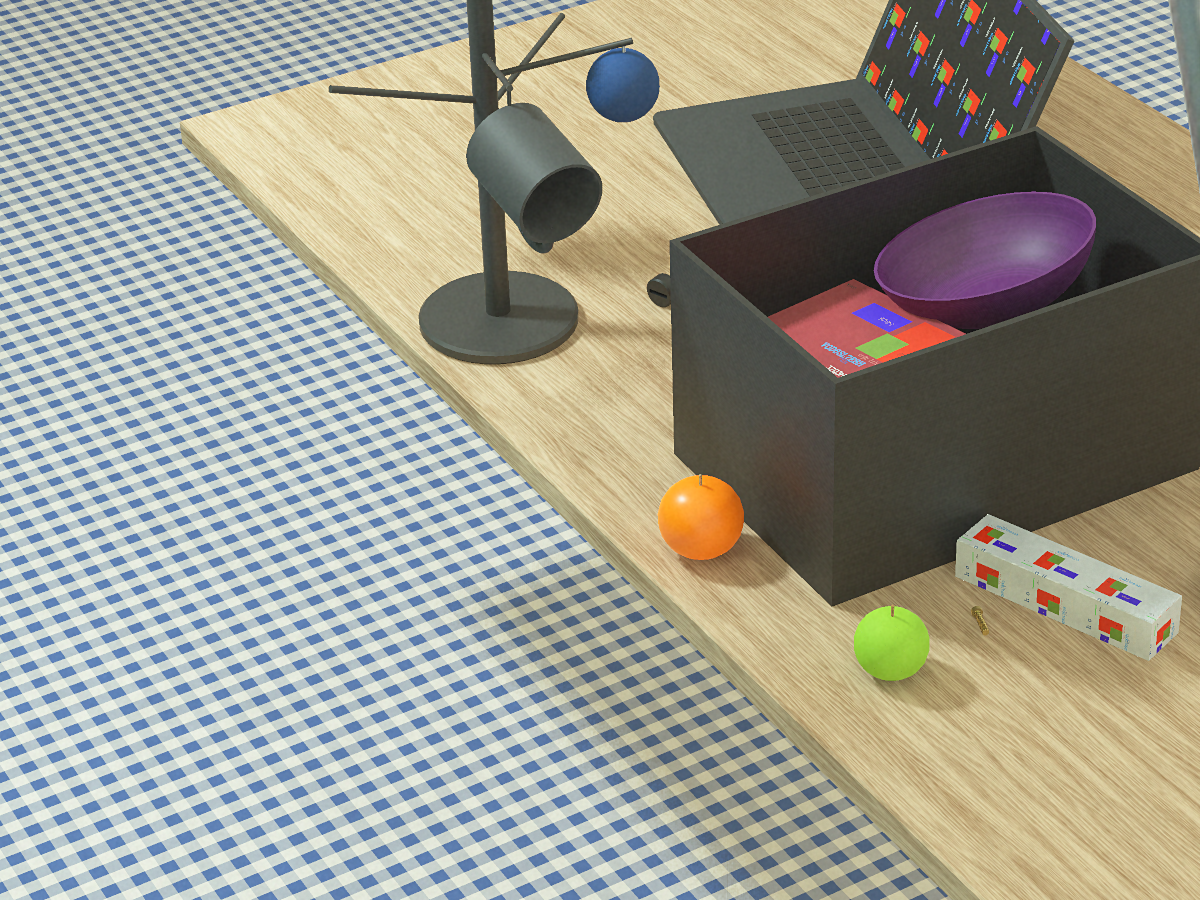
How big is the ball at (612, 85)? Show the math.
Actual size: about 6.5 cm
Edge pixels: (586, 85), (659, 85)
Apparent size = 659 - 586 = 73 px
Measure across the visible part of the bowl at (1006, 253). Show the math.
Actual size: about 19.3 cm
Edge pixels: (887, 294), (1095, 223)
Apparent size = sqrt((1095 - 887)^2 + (294 - 223)^2) = 220 px
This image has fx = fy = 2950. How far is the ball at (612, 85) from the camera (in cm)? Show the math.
Depth = focal length * actual size / apparent size = 2950 * 6.5 / 73 = 262.7 cm
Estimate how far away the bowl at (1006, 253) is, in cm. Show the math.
Depth = focal length * actual size / apparent size = 2950 * 19.3 / 220 = 258.8 cm
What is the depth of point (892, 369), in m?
2.33
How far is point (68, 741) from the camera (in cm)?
355.7
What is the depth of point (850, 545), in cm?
240.6
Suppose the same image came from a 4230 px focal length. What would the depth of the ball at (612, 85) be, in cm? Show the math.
Depth = focal length * actual size / apparent size = 4230 * 6.5 / 73 = 376.6 cm
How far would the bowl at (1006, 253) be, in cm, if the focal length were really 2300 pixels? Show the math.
Depth = focal length * actual size / apparent size = 2300 * 19.3 / 220 = 201.8 cm
